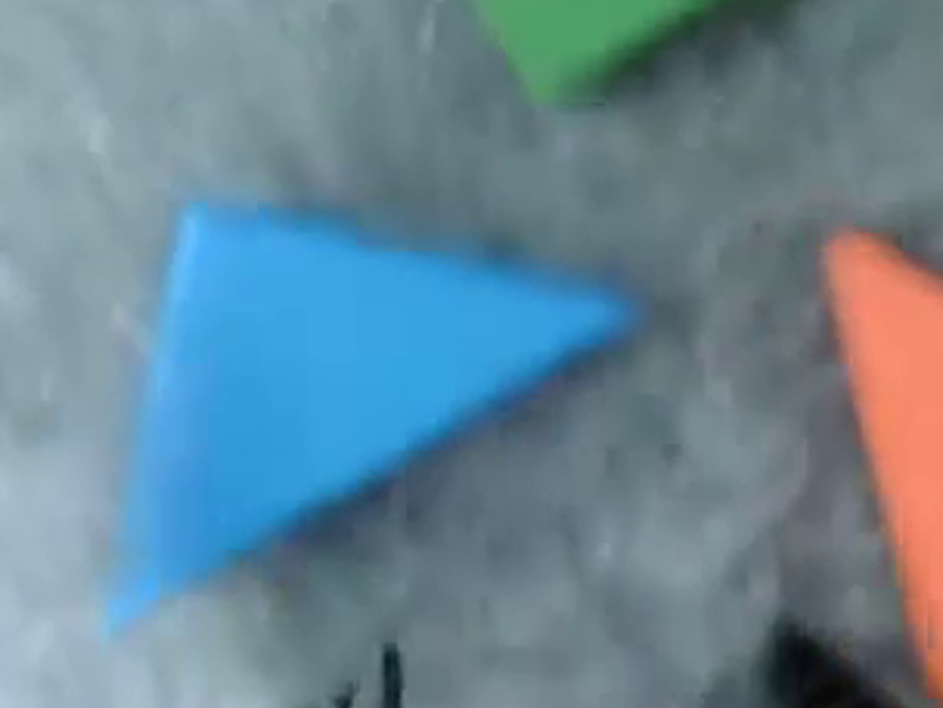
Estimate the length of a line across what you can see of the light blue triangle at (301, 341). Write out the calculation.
Physical size: about 2.5 cm
Edges: (225, 207), (379, 480)
Apparent size = sqrt((379 - 225)^2 + (480 - 207)^2) = 313 px
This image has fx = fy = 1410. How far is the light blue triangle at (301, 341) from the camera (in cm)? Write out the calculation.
Distance from the camera = focal length * physical size / apparent size = 1410 * 2.5 / 313 = 11.3 cm
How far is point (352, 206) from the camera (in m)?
0.118
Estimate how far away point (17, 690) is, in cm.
13.4
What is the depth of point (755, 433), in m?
0.120
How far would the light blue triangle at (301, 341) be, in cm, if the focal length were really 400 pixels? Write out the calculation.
Distance from the camera = focal length * physical size / apparent size = 400 * 2.5 / 313 = 3.2 cm
